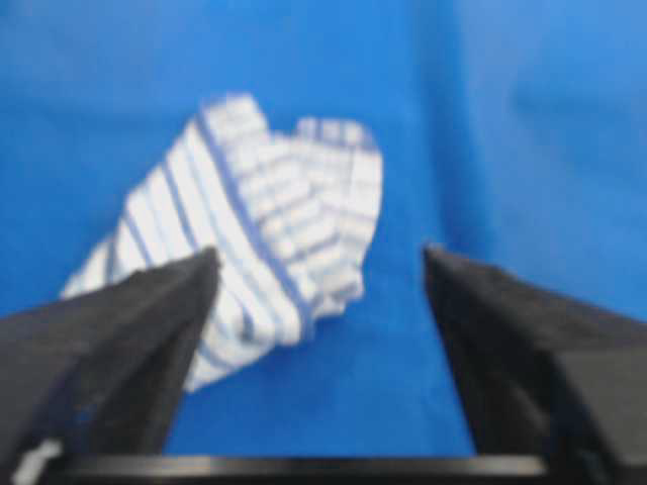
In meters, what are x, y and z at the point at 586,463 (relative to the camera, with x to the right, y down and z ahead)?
(0.036, 0.030, 0.084)

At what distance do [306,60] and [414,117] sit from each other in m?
0.09

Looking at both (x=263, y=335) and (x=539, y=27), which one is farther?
(x=539, y=27)

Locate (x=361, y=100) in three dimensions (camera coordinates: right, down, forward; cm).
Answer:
(3.2, -8.9, 41.4)

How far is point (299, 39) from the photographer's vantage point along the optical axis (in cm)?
44.6

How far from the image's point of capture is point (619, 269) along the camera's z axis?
13.82 inches

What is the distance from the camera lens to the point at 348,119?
15.86 inches

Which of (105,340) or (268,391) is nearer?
(105,340)

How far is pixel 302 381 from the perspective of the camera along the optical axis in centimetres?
30.9

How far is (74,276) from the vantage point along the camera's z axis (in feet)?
1.09

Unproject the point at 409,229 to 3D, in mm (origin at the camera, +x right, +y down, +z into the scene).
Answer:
(55, -5, 359)

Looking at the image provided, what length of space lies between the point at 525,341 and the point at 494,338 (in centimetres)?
1.4

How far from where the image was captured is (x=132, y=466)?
92 mm

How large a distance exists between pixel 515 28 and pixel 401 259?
0.22 metres

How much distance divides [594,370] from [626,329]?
0.047 feet

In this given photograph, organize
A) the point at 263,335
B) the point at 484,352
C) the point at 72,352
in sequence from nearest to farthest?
the point at 72,352 → the point at 484,352 → the point at 263,335

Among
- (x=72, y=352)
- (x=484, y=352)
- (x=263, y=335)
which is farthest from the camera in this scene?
(x=263, y=335)

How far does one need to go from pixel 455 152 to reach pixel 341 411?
0.18 m

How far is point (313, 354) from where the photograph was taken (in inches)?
12.49

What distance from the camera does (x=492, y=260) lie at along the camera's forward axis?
1.146 ft

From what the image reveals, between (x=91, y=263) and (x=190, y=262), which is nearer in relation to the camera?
(x=190, y=262)

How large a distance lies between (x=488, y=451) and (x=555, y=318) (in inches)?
1.28

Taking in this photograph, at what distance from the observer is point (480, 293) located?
120mm
